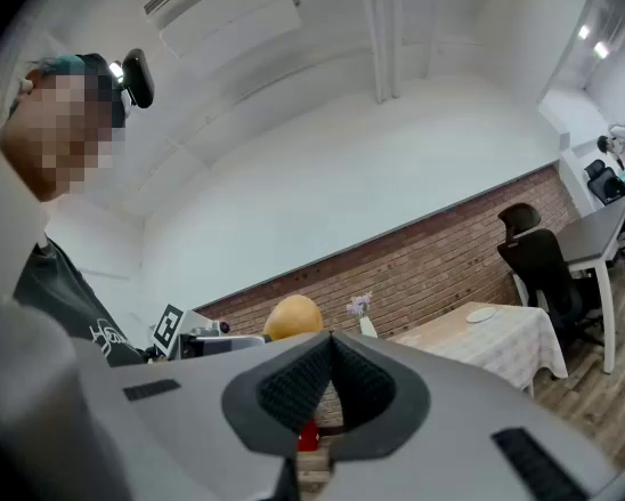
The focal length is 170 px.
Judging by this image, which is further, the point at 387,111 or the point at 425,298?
the point at 387,111

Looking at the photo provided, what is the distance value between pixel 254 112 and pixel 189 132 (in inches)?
31.37

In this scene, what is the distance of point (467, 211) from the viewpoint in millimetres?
1097

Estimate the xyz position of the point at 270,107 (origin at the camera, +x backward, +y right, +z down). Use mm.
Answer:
(-1615, -508, -1607)

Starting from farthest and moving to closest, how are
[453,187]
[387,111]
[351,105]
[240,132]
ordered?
[240,132], [351,105], [387,111], [453,187]

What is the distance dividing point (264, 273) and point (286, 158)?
1.14 m

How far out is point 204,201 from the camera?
6.151ft

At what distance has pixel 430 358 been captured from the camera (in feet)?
0.20

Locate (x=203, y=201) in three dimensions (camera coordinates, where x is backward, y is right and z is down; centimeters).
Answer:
(-188.2, -131.7, -57.9)

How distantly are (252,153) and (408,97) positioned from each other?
1.90 meters

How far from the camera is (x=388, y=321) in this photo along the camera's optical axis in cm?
115.1

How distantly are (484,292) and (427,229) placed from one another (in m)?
0.69

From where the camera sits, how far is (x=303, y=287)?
1.42 meters

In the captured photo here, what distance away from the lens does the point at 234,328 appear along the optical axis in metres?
1.56

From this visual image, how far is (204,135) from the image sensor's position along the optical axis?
1.65 meters

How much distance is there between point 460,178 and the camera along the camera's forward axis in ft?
3.43

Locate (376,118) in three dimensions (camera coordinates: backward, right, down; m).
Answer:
(-1.408, 0.624, -1.346)

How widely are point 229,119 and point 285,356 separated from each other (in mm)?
2345

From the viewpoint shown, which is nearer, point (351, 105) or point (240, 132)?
point (351, 105)

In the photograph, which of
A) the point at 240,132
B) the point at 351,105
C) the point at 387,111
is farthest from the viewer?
the point at 240,132

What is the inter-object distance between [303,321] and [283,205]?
1.42 metres

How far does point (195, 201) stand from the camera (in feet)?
6.37

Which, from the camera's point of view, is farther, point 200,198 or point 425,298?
point 200,198
